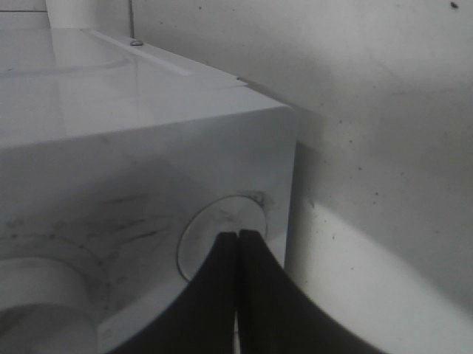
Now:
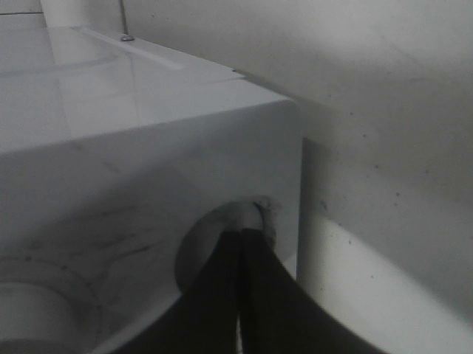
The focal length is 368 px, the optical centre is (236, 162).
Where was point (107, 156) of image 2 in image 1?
[124, 149]
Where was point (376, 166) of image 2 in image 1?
[360, 169]
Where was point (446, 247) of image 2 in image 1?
[418, 242]
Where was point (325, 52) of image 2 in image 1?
[319, 65]
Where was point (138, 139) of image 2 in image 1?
[152, 135]
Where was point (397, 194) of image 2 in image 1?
[378, 194]
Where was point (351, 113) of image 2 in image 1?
[340, 121]
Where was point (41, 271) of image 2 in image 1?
[61, 248]
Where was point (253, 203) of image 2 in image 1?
[249, 197]
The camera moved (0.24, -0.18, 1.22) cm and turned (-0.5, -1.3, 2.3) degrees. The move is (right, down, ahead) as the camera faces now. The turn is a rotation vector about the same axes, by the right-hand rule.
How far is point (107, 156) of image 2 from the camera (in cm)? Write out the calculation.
In image 1: (124, 149)
Lens distortion: small
Corrected for the turn = (124, 149) rotated by (0.5, 1.3, -2.3) degrees = (133, 150)
Parallax in x = 133 - 107 = 26 px
Pixels from centre = 133 - 236 = -103 px
Depth = (focal length * move right - pixels from centre * move ahead) / parallax = (368 * 0.24 - (-103) * 1.22) / 26 = (88.32 - (-125.66)) / 26 = 213.98 / 26 = 8.2 cm
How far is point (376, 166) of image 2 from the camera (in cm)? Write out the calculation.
In image 1: (360, 169)
Lens distortion: small
Corrected for the turn = (360, 169) rotated by (0.5, 1.3, -2.3) degrees = (369, 161)
Parallax in x = 369 - 376 = -7 px, too small to triangulate
Depth by eye ≈ 11.3 cm
